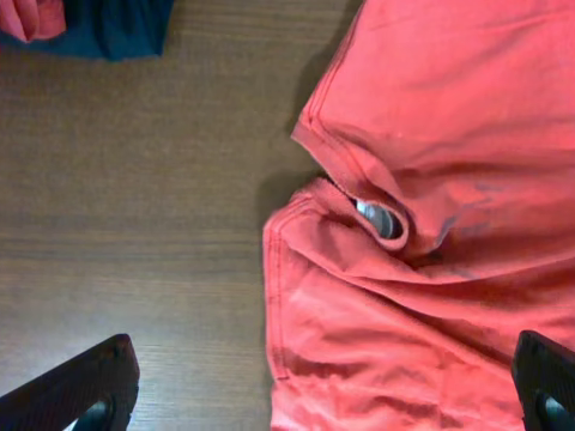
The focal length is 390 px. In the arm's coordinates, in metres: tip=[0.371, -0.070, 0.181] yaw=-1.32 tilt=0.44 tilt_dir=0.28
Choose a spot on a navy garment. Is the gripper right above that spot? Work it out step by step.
Navy garment: pixel (101, 25)
Where the gripper would land: (329, 260)
Offset right in the image ≈ -0.150 m
Offset up in the image ≈ 0.153 m
Image right, in the arm's axes = (cos(yaw), sin(yaw)) = (cos(-1.32), sin(-1.32)) = (0.248, -0.969)
Image up, in the arm's axes = (-sin(yaw), cos(yaw)) = (0.969, 0.248)
Move = offset right · image right + offset up · image up = -0.150 · (0.248, -0.969) + 0.153 · (0.969, 0.248) = (0.111, 0.183) m
Goal = tip + move = (0.371, -0.070) + (0.111, 0.183) = (0.482, 0.113) m
Length of the move = √(0.111² + 0.183²) = 0.214 m
Lined up (within 0.02 m)? 0.214 ≥ 0.02, so no
